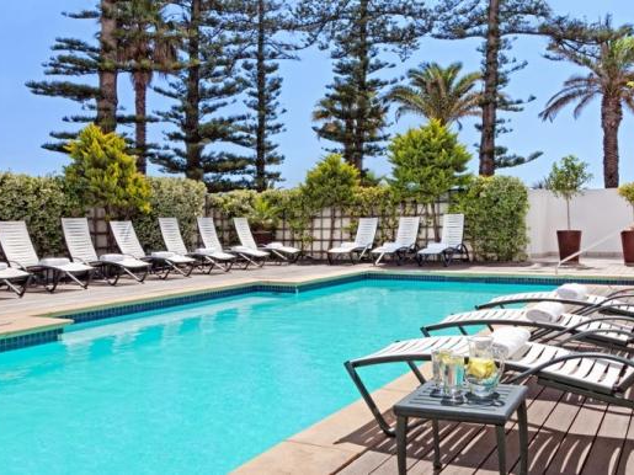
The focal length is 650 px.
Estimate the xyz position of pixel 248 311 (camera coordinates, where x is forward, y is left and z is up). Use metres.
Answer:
(7.66, 0.81, -0.88)

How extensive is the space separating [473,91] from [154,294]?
14.8m

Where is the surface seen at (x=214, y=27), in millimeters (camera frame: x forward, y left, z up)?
(19435, 3048, 6263)

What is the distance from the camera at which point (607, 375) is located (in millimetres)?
2480

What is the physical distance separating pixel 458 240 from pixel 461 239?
0.05 m

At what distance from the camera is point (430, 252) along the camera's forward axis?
11080 mm

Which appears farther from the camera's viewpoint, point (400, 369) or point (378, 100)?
point (378, 100)

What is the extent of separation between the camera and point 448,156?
11807 millimetres

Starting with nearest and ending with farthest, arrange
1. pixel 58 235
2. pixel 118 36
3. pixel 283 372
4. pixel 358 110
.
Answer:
pixel 283 372
pixel 58 235
pixel 118 36
pixel 358 110

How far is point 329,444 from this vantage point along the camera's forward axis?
243cm

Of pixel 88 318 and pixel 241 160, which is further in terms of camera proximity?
pixel 241 160

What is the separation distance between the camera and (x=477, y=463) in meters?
2.26

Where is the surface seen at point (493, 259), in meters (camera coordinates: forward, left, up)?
(12.21, -3.30, -0.40)

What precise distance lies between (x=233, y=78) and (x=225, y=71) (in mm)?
293

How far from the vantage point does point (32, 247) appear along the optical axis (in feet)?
27.5

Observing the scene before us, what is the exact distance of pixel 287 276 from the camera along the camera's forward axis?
991cm

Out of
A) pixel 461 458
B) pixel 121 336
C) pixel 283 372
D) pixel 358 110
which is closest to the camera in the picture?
pixel 461 458

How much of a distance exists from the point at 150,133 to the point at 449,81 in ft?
29.2

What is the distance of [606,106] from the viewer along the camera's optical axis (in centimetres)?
1773

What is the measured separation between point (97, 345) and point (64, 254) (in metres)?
4.36

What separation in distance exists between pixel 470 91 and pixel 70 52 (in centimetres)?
1136

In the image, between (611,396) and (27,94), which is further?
(27,94)

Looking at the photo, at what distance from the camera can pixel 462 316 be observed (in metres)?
3.70
